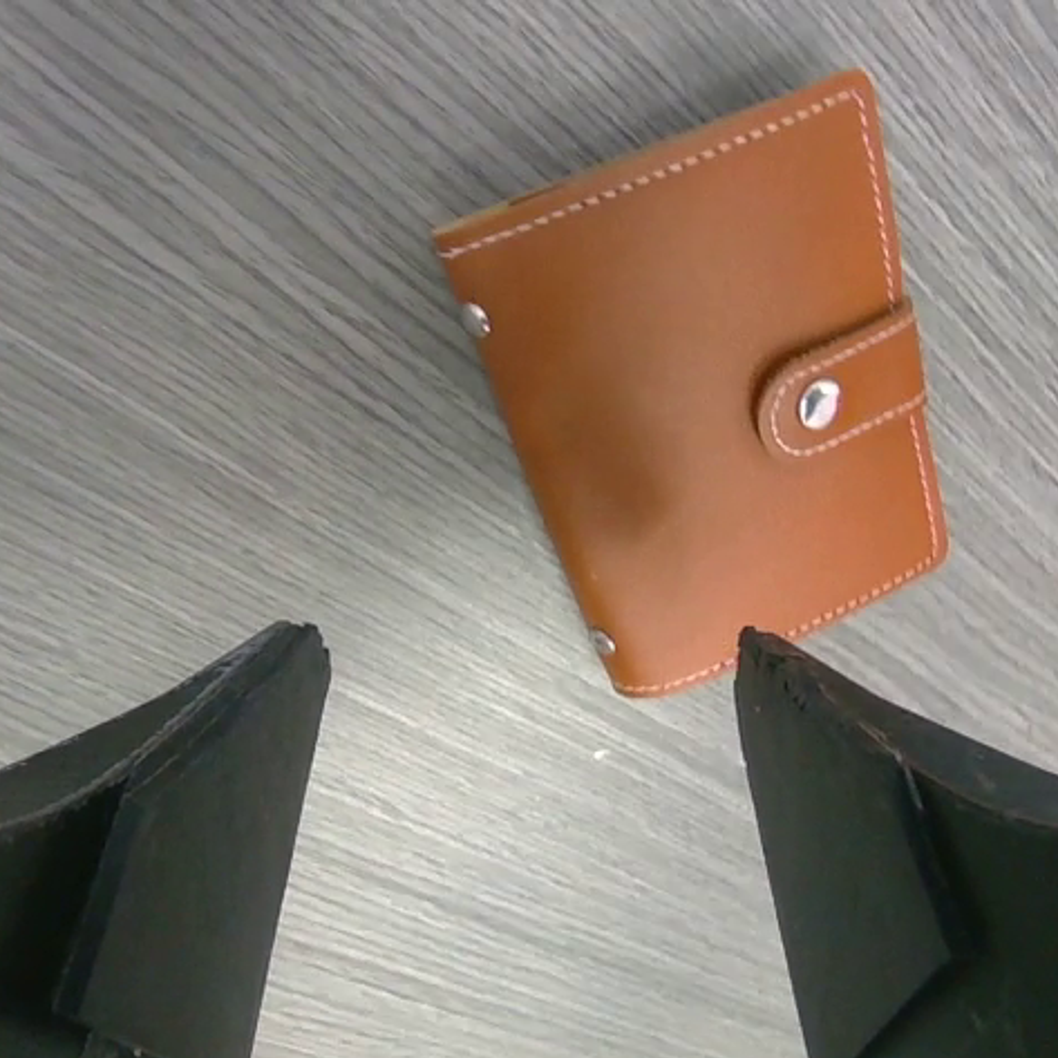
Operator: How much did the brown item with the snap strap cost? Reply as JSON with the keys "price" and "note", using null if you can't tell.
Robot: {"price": null, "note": "The price can't be told from the photo."}
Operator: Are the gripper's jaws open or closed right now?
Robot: Open
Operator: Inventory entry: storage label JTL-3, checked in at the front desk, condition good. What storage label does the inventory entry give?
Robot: The inventory entry gives the storage label JTL-3.
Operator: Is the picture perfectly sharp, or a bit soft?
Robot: A bit soft
Operator: Can you estimate how wide the card holder at x=690, y=381 actually is?
Robot: Roughly 7.9 cm.
